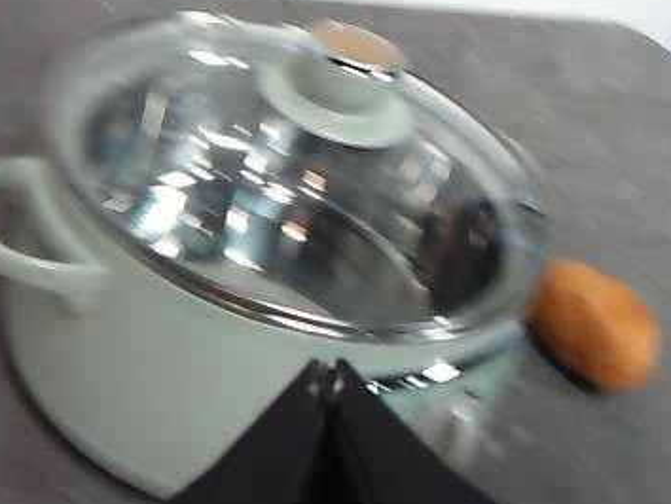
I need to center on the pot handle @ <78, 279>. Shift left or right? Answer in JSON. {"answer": "left"}
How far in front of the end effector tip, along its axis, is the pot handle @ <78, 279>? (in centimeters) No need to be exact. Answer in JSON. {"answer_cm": 17}
